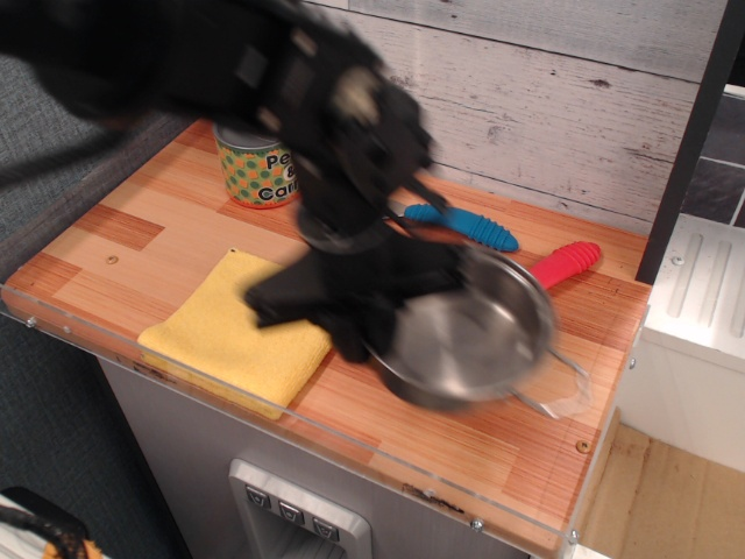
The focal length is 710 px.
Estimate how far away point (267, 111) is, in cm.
19.1
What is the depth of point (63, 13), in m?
0.14
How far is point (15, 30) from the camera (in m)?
0.13
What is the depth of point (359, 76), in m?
0.21
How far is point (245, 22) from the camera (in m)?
0.18
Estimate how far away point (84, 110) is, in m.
0.16
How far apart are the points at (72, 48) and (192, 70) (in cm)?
3.5
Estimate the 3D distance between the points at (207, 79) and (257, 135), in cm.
2.2
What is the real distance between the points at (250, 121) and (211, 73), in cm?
2.1
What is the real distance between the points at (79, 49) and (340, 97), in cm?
8.5
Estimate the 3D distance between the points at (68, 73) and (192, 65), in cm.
3.6
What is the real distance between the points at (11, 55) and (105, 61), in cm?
2.0
